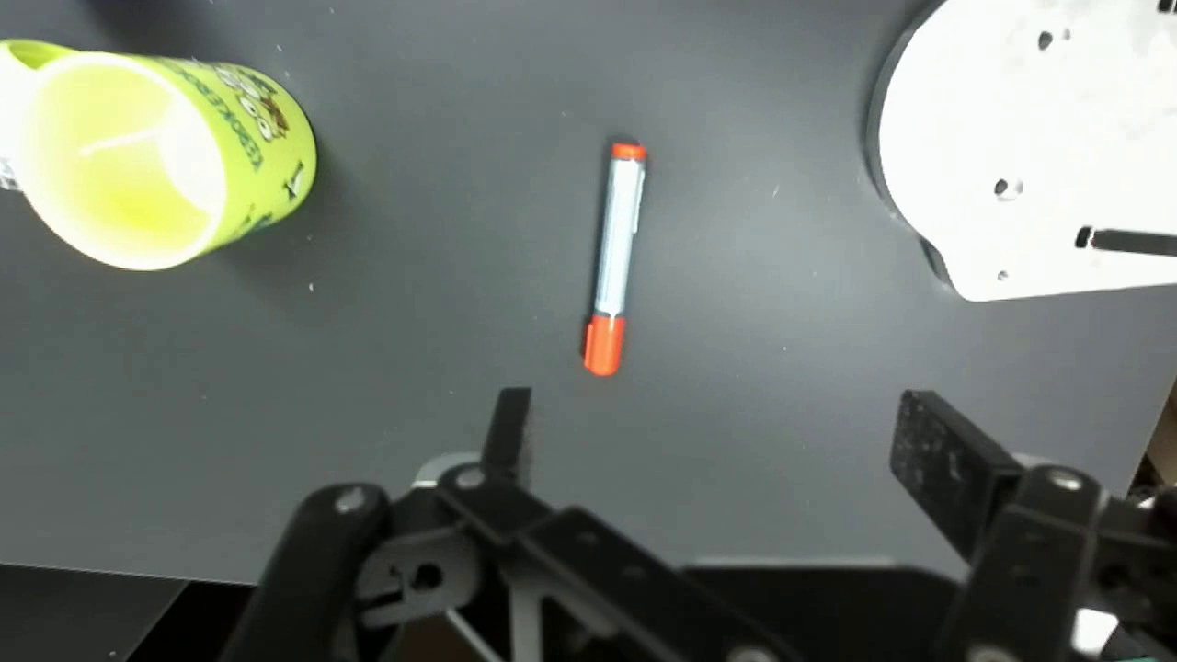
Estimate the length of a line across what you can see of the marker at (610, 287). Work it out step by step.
True size ~ 13.1 cm
Endpoints: (598, 375), (630, 143)
Size in the image = sqrt((630 - 598)**2 + (375 - 143)**2) = 234 px
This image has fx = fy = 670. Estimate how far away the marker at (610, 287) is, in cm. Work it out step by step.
Depth = focal length * true size / size in the image = 670 * 13.1 / 234 = 37.5 cm
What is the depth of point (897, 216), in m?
0.366
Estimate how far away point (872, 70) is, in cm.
34.2
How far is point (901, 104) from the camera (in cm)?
32.6
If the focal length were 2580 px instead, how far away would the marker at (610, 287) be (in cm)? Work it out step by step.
Depth = focal length * true size / size in the image = 2580 * 13.1 / 234 = 144.4 cm
